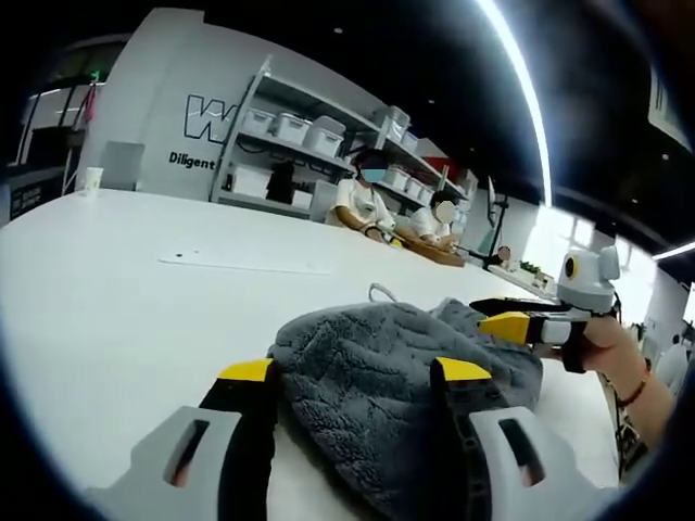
Hey, which is nearer the camera, the surface at column 333, row 358 or the surface at column 315, row 276?
A: the surface at column 333, row 358
B: the surface at column 315, row 276
Answer:
A
Which lies at the greater depth: the surface at column 281, row 288 or the surface at column 415, row 221?
A: the surface at column 415, row 221
B: the surface at column 281, row 288
Answer:
A
I need the actual distance from the surface at column 333, row 358 to the surface at column 459, row 265, not the on-screen one.
A: 2.995 m
B: 1.936 m
C: 1.251 m
D: 4.634 m
Answer:
C
